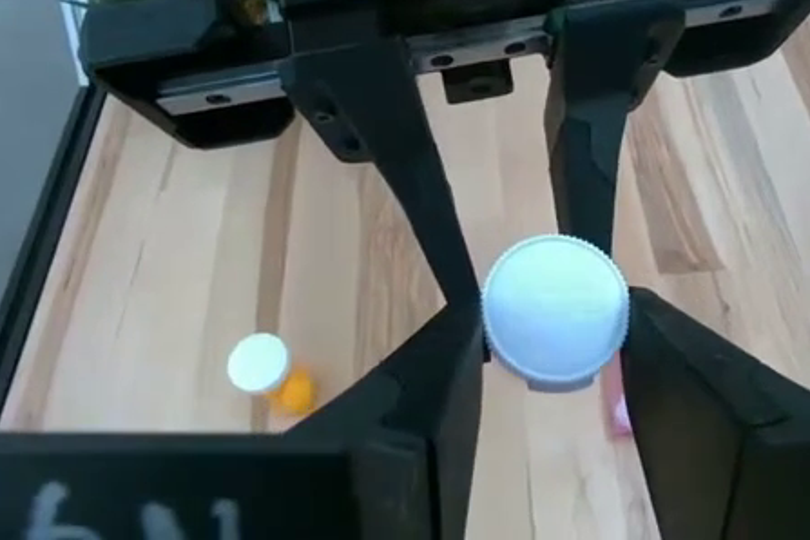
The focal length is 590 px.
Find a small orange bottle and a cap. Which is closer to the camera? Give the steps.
Small orange bottle: at (263, 376), depth ~ 25.8 cm
Cap: at (553, 298), depth ~ 10.2 cm
Comparison: 10.2 < 25.8
Answer: cap
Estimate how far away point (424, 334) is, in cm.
8.5
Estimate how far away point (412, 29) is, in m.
0.15
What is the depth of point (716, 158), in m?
0.39
